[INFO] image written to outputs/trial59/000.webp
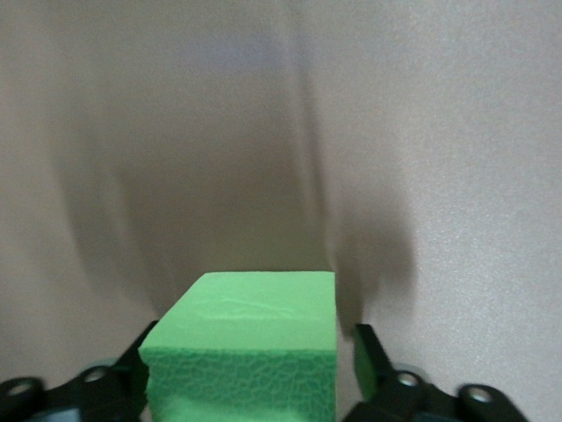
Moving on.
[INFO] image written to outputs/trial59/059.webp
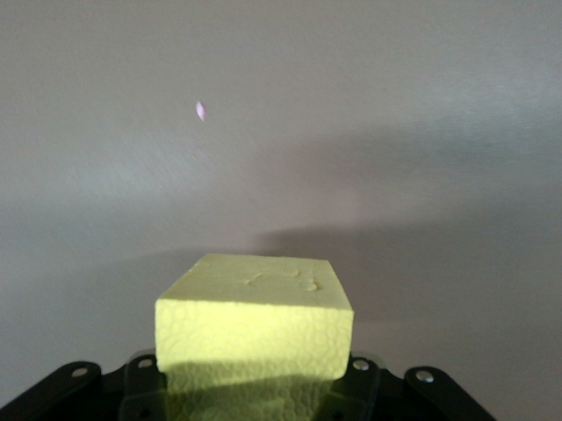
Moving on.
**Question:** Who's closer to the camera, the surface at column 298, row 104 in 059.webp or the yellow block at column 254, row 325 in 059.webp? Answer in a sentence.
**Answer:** When the surface at column 298, row 104 in 059.webp and the yellow block at column 254, row 325 in 059.webp are compared by distance to the camera, the closer is the yellow block at column 254, row 325 in 059.webp.

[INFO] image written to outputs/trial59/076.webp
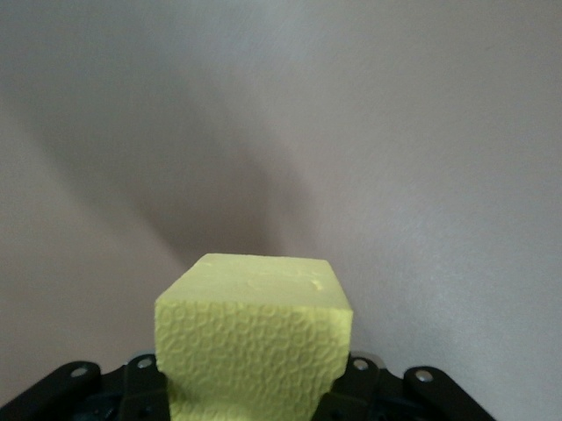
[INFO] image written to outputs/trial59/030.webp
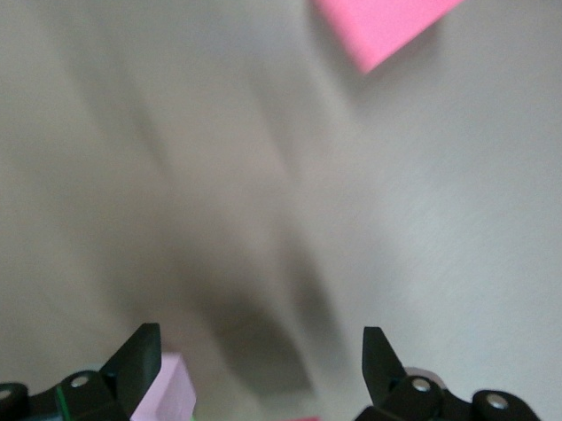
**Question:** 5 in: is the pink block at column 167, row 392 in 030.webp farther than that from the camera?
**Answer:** yes

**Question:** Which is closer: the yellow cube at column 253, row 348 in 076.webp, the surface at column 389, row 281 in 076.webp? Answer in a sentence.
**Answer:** Of the surface at column 389, row 281 in 076.webp and the yellow cube at column 253, row 348 in 076.webp, the one nearer the lens is the yellow cube at column 253, row 348 in 076.webp.

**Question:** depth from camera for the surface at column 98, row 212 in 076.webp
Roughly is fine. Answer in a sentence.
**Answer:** Relative to the camera, the surface at column 98, row 212 in 076.webp sits at a depth of 9 in.

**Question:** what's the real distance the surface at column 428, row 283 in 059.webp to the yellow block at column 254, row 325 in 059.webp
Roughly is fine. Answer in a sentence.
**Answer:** The actual distance between the surface at column 428, row 283 in 059.webp and the yellow block at column 254, row 325 in 059.webp is close to 6 in.

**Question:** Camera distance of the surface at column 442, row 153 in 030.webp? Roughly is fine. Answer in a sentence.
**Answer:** The estimated depth of the surface at column 442, row 153 in 030.webp from the camera is 9 in.

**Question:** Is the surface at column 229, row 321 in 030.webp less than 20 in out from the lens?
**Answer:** yes

